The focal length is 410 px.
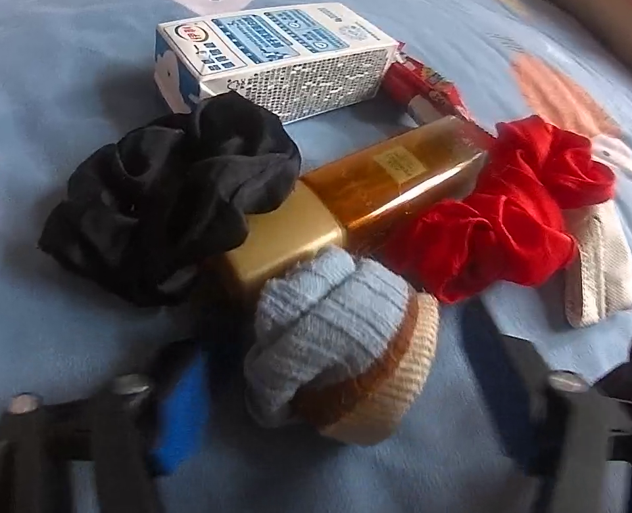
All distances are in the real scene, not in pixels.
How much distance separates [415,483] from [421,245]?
0.252 feet

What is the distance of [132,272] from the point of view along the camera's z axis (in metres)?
0.10

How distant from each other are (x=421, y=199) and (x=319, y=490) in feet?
0.33

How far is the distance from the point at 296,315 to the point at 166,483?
6.3 centimetres

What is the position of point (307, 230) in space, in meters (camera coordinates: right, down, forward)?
(-0.003, -0.008, 0.120)

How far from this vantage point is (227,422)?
108mm

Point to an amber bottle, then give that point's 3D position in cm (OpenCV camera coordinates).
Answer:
(395, 177), at (2.7, -2.7, 13.6)

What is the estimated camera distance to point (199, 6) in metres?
0.23

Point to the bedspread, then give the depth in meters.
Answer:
(20,59), 0.160 meters

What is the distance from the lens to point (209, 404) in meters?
0.11

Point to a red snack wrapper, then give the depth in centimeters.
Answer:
(428, 85), 19.3 centimeters

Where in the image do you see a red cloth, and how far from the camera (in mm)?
(507, 223), 126 mm

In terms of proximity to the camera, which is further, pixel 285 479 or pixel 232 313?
pixel 232 313

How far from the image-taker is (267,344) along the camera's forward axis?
8.8cm

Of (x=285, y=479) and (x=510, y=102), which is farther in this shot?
(x=510, y=102)

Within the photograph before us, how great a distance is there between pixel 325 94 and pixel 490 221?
0.338 feet

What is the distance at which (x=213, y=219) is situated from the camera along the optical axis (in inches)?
3.90

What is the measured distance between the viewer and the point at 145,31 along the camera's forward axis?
0.20 m

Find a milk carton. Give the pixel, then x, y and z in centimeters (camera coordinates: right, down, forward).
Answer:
[270,59], at (-2.0, -7.8, 14.9)

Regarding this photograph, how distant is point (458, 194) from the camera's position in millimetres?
148

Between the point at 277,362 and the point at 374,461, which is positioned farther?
the point at 374,461

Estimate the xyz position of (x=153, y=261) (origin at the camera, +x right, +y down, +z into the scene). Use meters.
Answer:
(-0.042, 0.002, 0.100)

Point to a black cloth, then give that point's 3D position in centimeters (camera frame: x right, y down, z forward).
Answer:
(178,203), at (-3.6, -1.3, 10.2)
